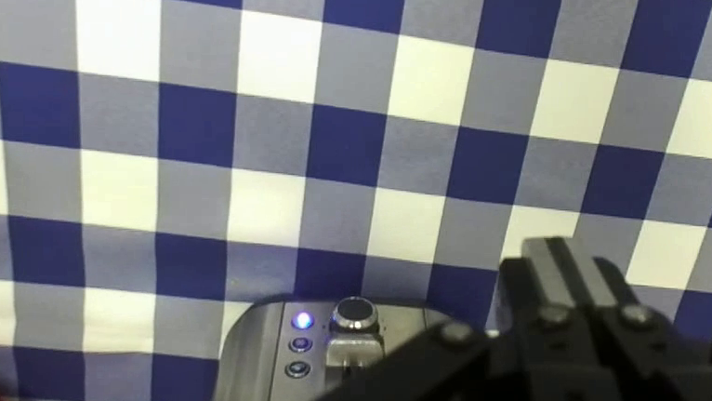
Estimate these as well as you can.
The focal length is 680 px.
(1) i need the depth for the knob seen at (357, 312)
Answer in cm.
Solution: About 36.9 cm.
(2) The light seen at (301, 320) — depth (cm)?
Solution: About 38.1 cm.
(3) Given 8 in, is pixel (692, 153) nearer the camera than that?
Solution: No.
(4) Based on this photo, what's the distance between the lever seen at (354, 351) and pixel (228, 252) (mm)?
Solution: About 104 mm.
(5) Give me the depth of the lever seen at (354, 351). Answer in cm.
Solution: About 35.2 cm.
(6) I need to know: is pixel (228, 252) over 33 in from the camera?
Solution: No.
